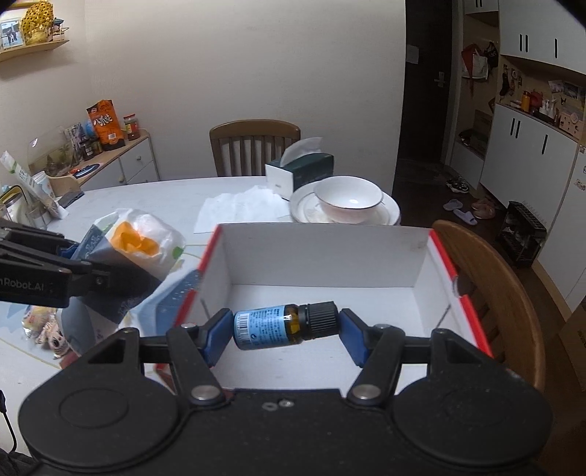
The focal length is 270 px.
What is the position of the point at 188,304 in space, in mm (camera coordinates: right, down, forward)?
(-94, 51, 244)

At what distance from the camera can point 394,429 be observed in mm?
42

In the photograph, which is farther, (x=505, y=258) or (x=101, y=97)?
(x=505, y=258)

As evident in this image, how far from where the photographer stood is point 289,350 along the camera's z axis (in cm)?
31.4

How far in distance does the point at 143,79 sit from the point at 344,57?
3.248 feet

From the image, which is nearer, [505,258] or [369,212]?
[369,212]

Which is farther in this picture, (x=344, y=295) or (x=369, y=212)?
(x=369, y=212)

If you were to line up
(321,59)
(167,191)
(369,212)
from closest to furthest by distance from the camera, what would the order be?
(369,212) < (167,191) < (321,59)

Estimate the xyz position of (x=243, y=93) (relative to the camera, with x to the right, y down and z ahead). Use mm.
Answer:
(-205, -736, 1120)

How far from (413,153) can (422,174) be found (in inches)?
14.11

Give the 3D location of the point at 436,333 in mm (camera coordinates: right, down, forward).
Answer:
(54, 30, 85)

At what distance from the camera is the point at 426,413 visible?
44 mm

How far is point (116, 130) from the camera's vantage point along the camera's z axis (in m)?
1.03

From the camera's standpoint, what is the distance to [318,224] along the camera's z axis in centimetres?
33.2

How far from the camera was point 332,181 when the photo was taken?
47.4 cm

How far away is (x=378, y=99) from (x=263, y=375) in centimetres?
126.3

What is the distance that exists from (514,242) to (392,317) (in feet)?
6.51

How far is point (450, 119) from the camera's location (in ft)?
7.66

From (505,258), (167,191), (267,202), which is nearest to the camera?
(267,202)

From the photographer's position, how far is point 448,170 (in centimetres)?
254.2

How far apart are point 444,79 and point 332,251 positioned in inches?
118.89

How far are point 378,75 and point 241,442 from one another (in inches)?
53.74

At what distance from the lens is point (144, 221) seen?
0.17m
